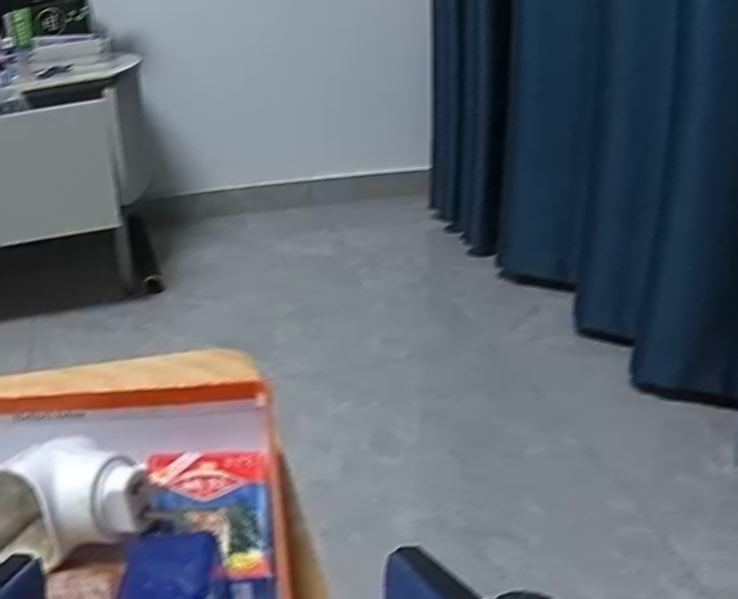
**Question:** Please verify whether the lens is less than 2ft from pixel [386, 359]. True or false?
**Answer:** False.

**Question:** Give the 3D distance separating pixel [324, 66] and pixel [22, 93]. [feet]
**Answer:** 2.5

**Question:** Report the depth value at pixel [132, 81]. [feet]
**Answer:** 4.5

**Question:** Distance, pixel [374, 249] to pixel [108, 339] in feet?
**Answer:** 2.1

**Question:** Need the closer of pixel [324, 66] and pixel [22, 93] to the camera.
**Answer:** pixel [22, 93]

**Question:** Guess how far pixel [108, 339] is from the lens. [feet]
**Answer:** 4.3

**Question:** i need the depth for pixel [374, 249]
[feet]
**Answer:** 5.5

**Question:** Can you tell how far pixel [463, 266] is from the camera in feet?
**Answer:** 5.2

